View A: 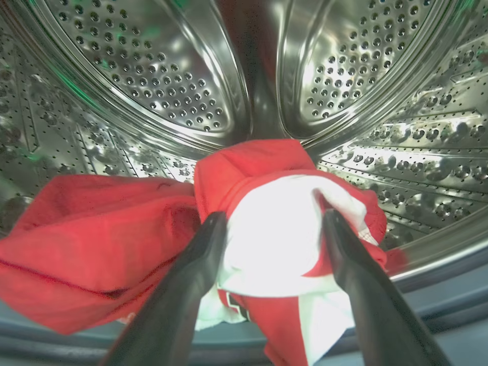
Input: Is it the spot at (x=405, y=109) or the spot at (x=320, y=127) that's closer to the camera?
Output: the spot at (x=405, y=109)
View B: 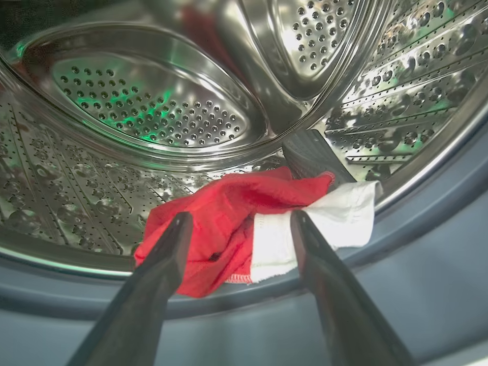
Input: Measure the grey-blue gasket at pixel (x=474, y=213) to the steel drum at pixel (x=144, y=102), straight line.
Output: 37.7 centimeters
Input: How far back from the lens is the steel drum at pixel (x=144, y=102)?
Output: 36.1 centimeters
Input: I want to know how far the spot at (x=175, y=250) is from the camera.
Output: 8.4 centimeters
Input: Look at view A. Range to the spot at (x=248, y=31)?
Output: 28.9 centimeters
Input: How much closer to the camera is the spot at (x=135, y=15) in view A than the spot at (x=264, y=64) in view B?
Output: 5.7 centimeters
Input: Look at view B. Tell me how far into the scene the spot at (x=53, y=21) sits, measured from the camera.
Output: 28.2 centimeters
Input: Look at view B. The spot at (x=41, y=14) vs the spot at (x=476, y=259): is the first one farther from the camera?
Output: yes
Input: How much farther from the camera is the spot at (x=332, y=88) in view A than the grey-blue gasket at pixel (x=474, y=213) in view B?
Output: 22.5 centimeters
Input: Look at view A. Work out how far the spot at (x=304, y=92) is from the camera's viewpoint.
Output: 33.0 centimeters
